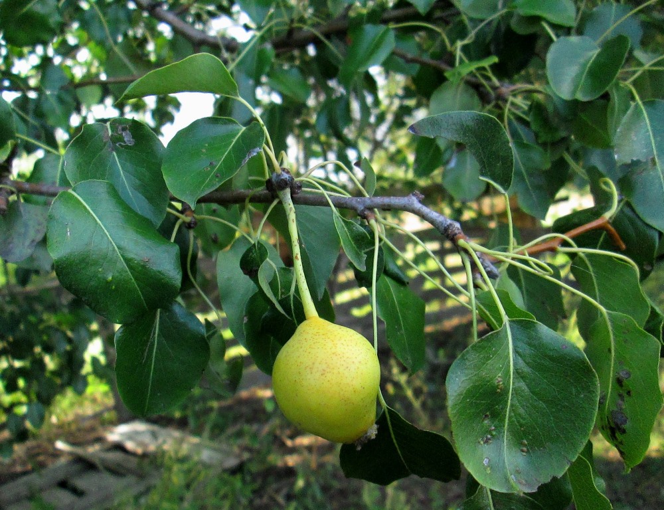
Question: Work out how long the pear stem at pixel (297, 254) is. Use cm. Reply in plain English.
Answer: It's about 5.4 cm long.

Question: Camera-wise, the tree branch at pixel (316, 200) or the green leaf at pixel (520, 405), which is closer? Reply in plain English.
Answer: The green leaf, by the look of it.

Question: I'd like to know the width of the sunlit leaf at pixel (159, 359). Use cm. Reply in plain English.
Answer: About 4.3 cm across.

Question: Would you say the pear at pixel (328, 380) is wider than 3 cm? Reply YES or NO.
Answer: YES

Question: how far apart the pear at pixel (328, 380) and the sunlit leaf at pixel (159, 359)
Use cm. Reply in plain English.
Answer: Estimated: 10.3 cm.

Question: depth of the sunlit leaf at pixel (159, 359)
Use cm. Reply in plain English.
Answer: 34.0 cm, roughly.

